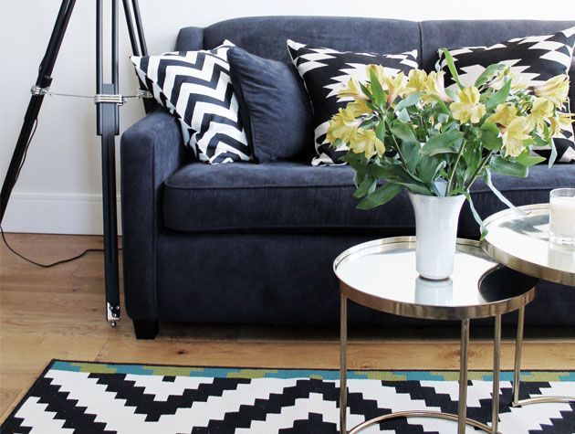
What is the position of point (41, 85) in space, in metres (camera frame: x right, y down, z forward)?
(-0.81, -0.43, 2.38)

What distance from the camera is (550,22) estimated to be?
256cm

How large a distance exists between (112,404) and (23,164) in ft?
5.15

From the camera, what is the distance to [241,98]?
2266 millimetres

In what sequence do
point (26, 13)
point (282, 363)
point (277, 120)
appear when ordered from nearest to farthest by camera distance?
point (282, 363)
point (277, 120)
point (26, 13)

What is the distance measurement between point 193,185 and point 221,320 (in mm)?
388

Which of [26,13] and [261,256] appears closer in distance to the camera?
[261,256]

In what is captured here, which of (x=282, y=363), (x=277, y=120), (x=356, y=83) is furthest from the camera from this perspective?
(x=277, y=120)

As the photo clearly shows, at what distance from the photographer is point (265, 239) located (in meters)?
1.96

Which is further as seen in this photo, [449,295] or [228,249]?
[228,249]

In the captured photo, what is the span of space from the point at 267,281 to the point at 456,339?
1.80 ft

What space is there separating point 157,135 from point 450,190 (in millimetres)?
954

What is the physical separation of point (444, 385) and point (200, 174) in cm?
84

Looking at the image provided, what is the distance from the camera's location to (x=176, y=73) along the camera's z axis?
7.25 ft

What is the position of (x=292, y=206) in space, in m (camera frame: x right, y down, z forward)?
(0.01, -0.03, 1.93)

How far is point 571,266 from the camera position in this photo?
4.23ft

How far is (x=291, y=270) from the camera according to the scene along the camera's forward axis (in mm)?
1963

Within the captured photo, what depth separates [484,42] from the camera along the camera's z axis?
254cm

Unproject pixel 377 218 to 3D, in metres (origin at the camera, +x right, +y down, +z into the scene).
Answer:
(0.24, 0.00, 1.92)

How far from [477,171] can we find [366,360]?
82 cm

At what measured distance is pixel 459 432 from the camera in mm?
1238

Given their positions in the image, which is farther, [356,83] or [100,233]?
[100,233]

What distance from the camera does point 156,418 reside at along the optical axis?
5.29 feet
